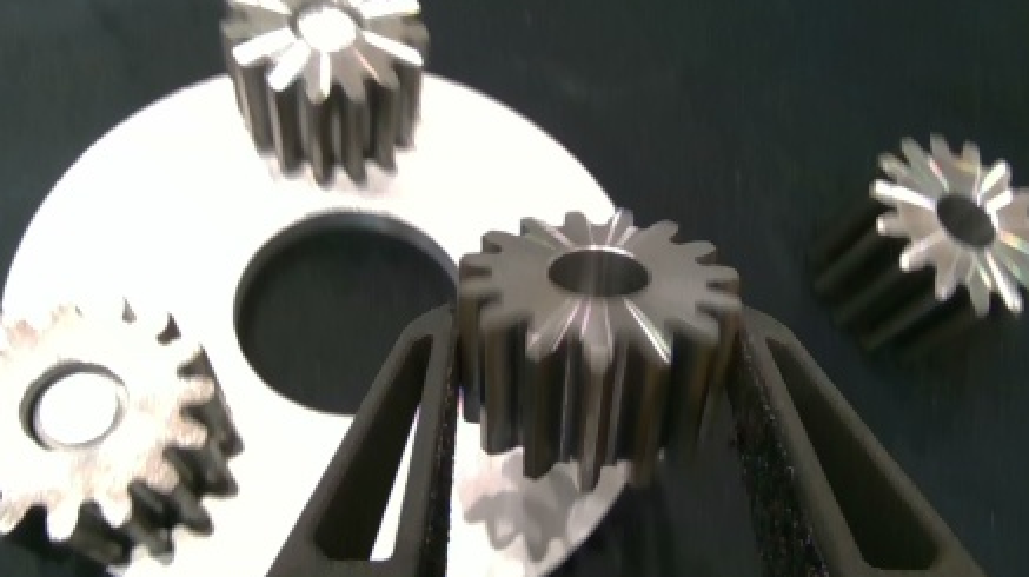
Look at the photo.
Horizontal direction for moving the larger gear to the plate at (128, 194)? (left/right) left
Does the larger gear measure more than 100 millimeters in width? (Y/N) N
